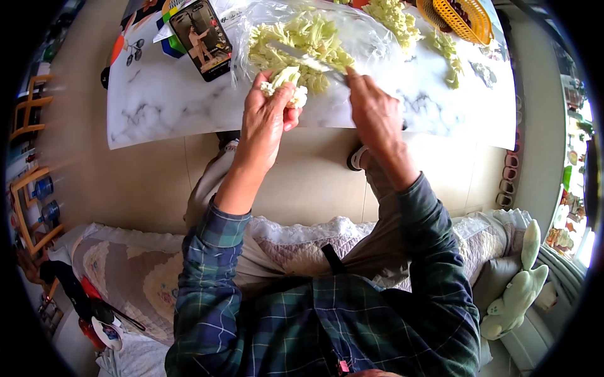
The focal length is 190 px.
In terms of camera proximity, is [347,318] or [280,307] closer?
[347,318]

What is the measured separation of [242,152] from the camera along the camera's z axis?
20.3 centimetres

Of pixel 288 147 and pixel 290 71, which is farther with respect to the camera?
pixel 288 147

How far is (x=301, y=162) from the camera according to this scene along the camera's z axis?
828 mm

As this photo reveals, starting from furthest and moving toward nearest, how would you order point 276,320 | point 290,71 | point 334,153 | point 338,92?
point 334,153 > point 338,92 > point 276,320 > point 290,71

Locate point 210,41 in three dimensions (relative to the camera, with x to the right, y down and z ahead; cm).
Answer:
(-15.0, -23.0, 22.4)

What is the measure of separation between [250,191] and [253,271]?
231mm

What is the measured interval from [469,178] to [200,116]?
1.381m

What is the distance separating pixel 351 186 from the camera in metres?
0.856

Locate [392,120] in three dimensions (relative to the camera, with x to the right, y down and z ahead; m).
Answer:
(0.128, -0.090, 0.245)

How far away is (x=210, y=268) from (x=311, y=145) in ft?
2.108

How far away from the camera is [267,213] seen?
906 millimetres

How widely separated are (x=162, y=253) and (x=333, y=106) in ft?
2.515

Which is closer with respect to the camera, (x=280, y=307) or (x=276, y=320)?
(x=276, y=320)

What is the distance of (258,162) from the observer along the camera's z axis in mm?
215

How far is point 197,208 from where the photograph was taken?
0.315 m

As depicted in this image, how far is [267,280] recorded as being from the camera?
42.1cm

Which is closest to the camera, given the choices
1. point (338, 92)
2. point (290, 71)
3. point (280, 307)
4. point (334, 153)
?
point (290, 71)

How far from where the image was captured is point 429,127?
1.121ft

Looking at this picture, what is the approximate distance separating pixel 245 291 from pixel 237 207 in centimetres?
26.3

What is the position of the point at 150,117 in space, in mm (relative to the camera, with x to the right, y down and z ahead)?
(-312, -135, 288)

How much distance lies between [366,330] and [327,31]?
0.467 m

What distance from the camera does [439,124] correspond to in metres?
0.341
